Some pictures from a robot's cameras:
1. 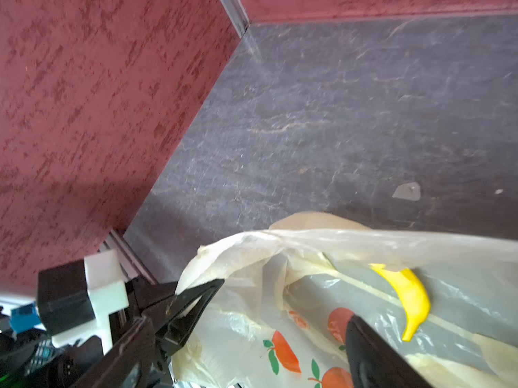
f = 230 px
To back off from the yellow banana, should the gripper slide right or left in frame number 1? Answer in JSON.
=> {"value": "left"}
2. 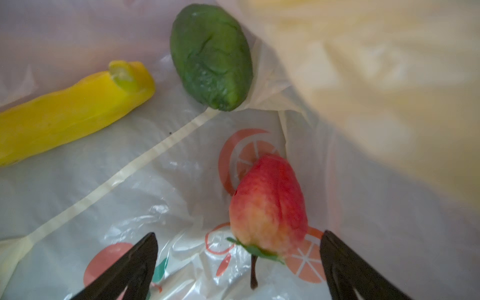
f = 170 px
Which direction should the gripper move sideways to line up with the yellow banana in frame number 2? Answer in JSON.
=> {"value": "left"}
